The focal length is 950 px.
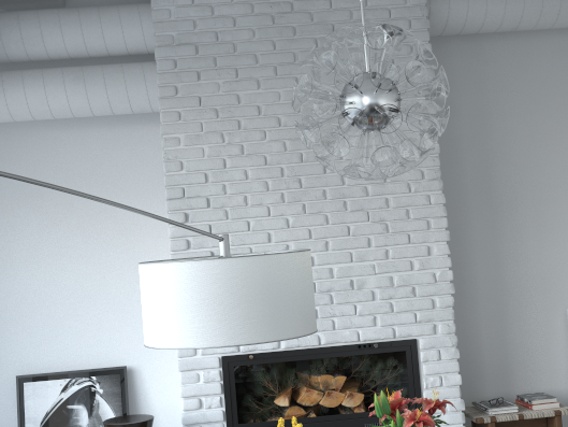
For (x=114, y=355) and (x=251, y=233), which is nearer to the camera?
(x=251, y=233)

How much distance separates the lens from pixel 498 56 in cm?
638

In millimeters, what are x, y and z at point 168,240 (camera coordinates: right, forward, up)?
(-747, 6128, -172)

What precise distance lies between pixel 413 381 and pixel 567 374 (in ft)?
4.28

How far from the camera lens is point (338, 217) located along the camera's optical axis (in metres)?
5.64

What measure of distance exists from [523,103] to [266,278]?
459 centimetres

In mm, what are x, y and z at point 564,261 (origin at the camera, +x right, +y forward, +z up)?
(1864, 6382, -320)

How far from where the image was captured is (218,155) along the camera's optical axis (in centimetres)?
559

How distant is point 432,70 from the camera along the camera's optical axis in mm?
5726

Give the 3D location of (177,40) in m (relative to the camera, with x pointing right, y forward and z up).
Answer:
(-0.63, 5.58, 1.02)

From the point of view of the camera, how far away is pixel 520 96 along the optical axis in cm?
639

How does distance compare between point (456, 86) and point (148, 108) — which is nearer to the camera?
point (148, 108)

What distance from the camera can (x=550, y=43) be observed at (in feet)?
21.1

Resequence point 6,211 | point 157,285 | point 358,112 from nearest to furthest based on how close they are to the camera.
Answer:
point 157,285 < point 358,112 < point 6,211

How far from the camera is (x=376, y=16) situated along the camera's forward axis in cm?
570

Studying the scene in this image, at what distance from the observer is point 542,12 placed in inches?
234

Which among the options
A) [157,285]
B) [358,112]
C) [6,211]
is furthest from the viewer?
[6,211]

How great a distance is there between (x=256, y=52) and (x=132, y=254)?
1.53m

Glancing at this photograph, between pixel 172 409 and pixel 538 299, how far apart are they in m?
2.50

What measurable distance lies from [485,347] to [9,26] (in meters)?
3.64

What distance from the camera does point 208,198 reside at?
558 cm

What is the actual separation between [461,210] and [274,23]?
5.86 feet

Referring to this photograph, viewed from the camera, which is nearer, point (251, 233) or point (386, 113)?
point (386, 113)
